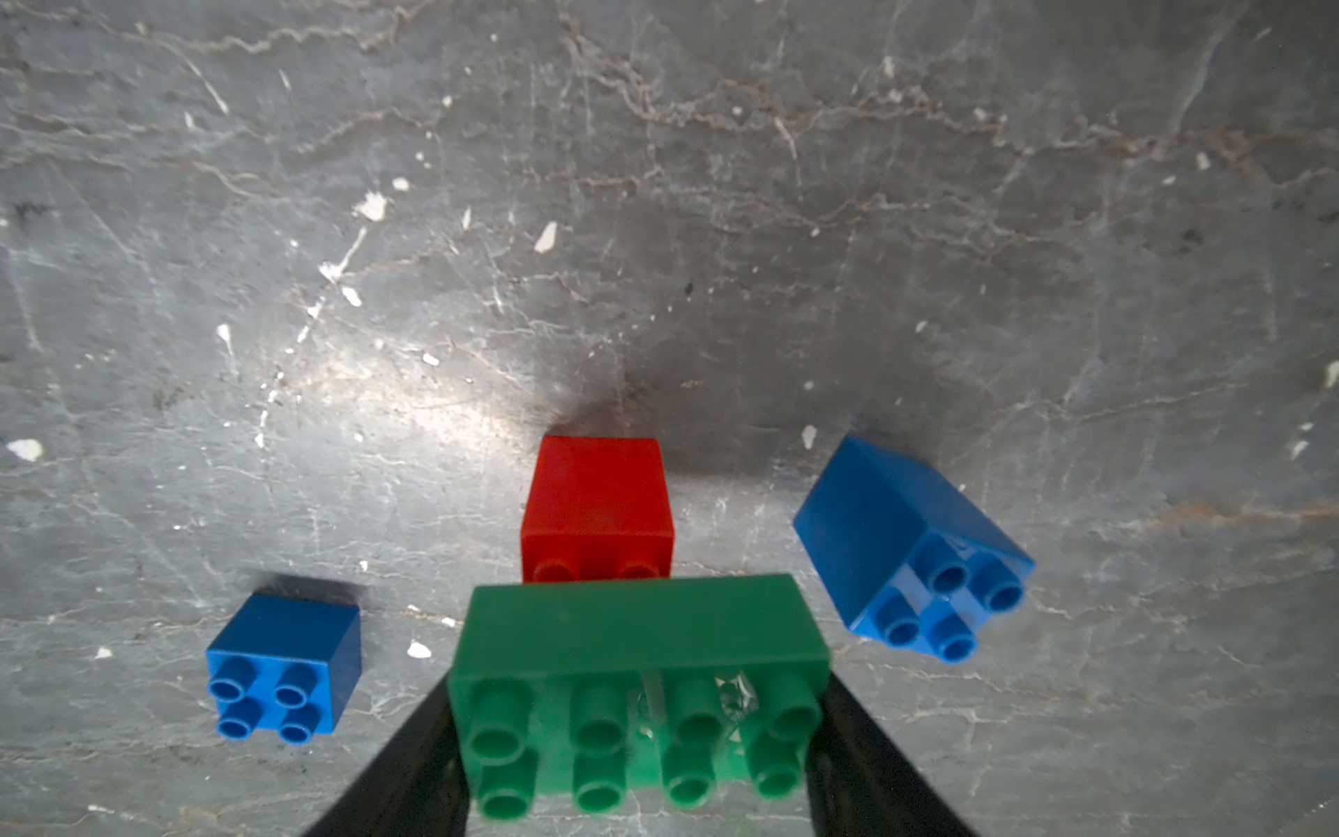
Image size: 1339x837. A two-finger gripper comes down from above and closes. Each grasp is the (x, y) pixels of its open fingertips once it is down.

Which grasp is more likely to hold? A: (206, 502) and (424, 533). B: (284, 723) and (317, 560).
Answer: B

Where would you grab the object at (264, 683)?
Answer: [[203, 638], [391, 661]]

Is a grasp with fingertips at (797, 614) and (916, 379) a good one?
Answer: Yes

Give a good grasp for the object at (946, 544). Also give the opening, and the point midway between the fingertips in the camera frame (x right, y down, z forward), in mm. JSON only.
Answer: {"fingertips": [[739, 523], [1024, 513]], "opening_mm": 83, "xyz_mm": [67, 26, 131]}

